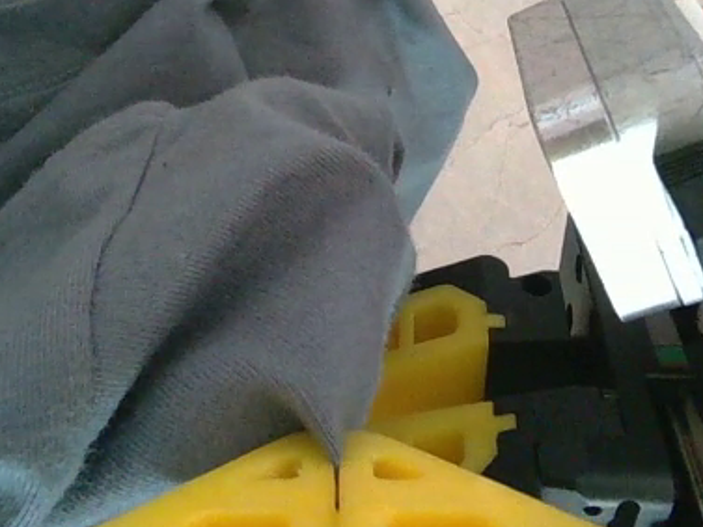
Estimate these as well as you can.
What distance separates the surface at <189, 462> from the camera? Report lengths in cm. 9.3 centimeters
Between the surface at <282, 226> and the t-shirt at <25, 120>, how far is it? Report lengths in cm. 10.6 centimeters
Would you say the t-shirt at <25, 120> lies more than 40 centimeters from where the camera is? No
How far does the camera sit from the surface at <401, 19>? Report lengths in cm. 21.4 centimeters
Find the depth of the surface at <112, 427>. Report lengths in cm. 9.5 centimeters
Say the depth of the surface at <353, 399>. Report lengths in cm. 9.3 centimeters
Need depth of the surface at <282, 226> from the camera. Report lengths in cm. 9.9 centimeters
